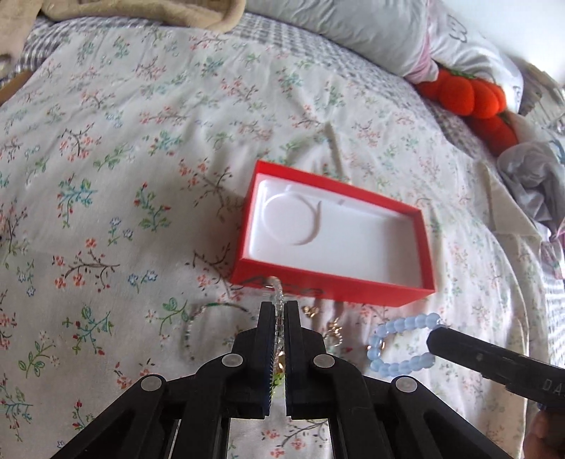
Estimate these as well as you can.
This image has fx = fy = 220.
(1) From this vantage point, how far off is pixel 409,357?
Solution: 22.8 centimetres
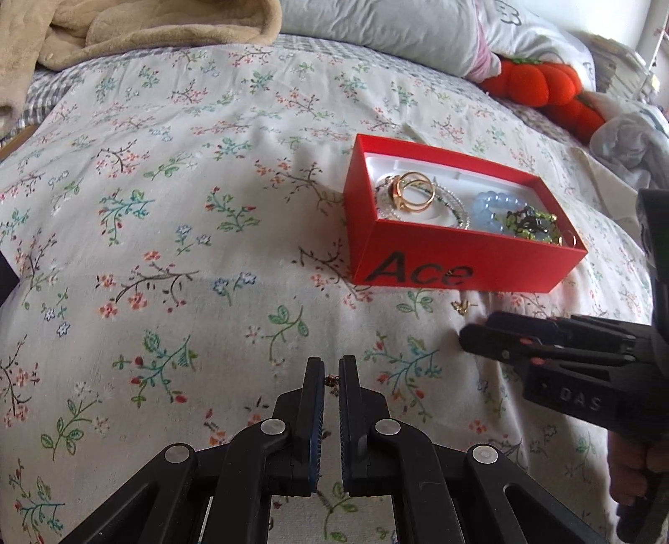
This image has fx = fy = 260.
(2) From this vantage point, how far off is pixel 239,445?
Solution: 6.9 centimetres
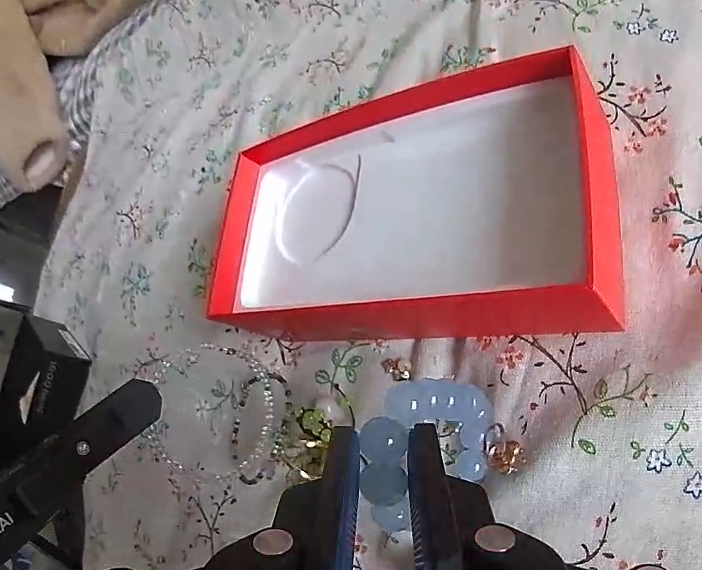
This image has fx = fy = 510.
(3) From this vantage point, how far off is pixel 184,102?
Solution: 47.2 centimetres
